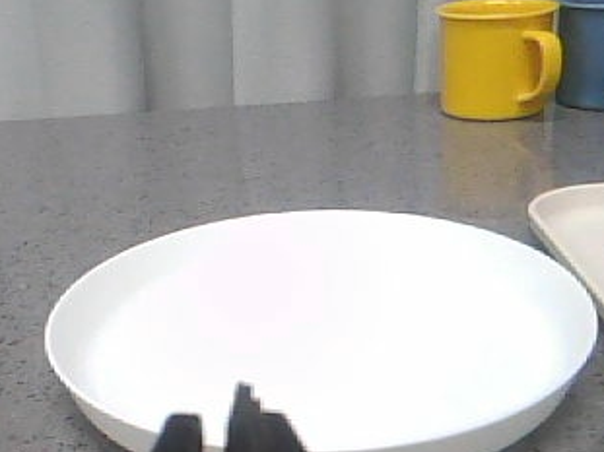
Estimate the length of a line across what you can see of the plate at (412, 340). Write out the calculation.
True span ≈ 17.0 cm
Opposite edges: (47, 349), (589, 349)
Apparent span = 589 - 47 = 542 px
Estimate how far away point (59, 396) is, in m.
0.324
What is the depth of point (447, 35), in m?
0.618
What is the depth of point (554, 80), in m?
0.587
